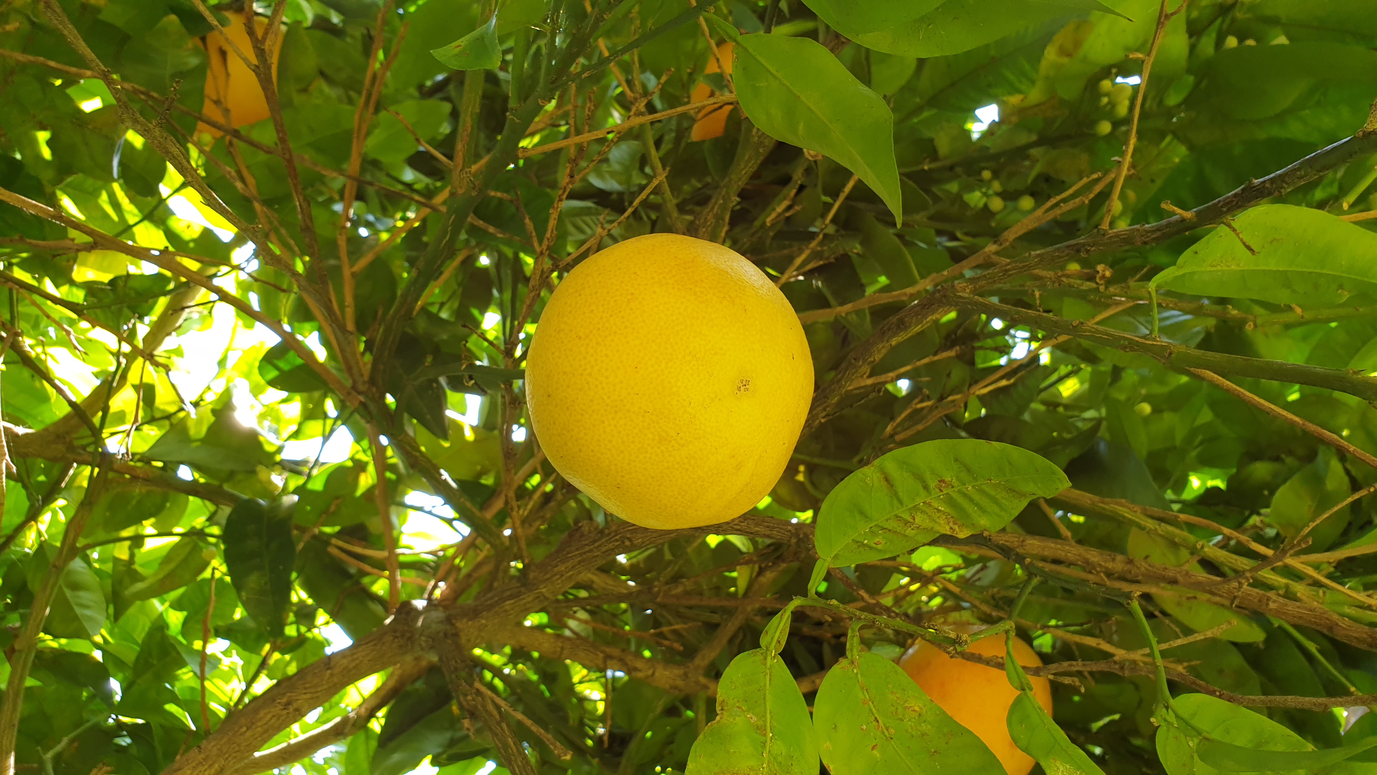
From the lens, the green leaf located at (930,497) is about 0.378 metres away.
